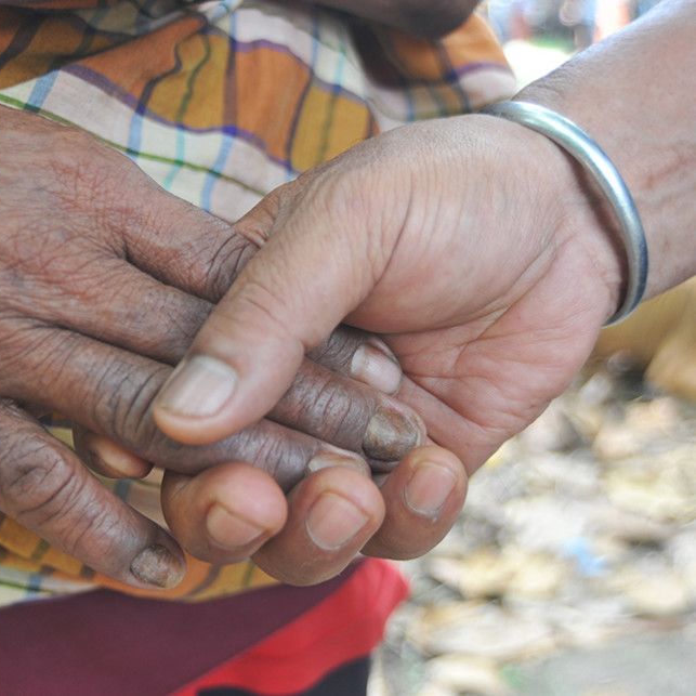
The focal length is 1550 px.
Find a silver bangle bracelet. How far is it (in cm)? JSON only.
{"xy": [601, 178], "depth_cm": 38.8}
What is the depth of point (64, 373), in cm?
34.8
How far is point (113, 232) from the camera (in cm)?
35.7
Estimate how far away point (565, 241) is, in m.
0.397
